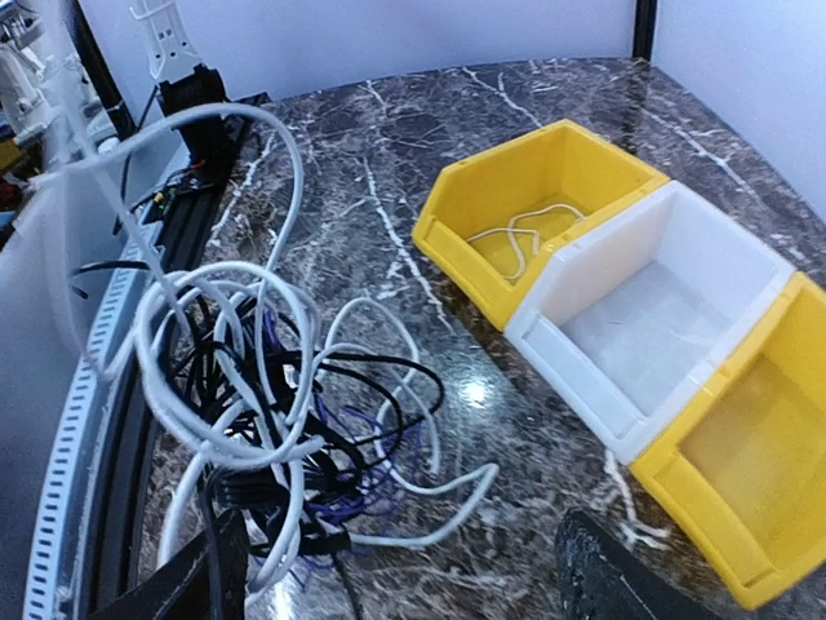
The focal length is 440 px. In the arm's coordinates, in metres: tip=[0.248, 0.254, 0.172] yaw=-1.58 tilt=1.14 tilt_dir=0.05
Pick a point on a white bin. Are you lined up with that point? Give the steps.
White bin: pixel (635, 313)
Spot straight below the gripper: (440, 585)
Error right in the picture ≈ 0.162 m
Error up in the picture ≈ 0.180 m
Picture right, in the arm's axes = (cos(yaw), sin(yaw)) = (cos(-1.58), sin(-1.58)) = (-0.009, -1.000)
Picture up, in the arm's axes = (-sin(yaw), cos(yaw)) = (1.000, -0.009)
Move = error right * picture right + error up * picture up = 0.162 * (-0.009, -1.000) + 0.180 * (1.000, -0.009) = (0.179, -0.164) m
Target = tip + move = (0.248, 0.254) + (0.179, -0.164) = (0.427, 0.090) m
Distance to move = sqrt(0.179^2 + (-0.164)^2) = 0.243 m
Lined up (within 0.02 m)? 0.243 >= 0.02, so no
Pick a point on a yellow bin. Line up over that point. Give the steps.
Yellow bin: pixel (560, 162)
Spot straight below the gripper: (440, 585)
Error right in the picture ≈ 0.133 m
Error up in the picture ≈ 0.328 m
Picture right, in the arm's axes = (cos(yaw), sin(yaw)) = (cos(-1.58), sin(-1.58)) = (-0.009, -1.000)
Picture up, in the arm's axes = (-sin(yaw), cos(yaw)) = (1.000, -0.009)
Move = error right * picture right + error up * picture up = 0.133 * (-0.009, -1.000) + 0.328 * (1.000, -0.009) = (0.327, -0.136) m
Target = tip + move = (0.248, 0.254) + (0.327, -0.136) = (0.575, 0.118) m
Distance to move = sqrt(0.327^2 + (-0.136)^2) = 0.354 m
Already lined up (within 0.02 m)? 0.354 >= 0.02, so no
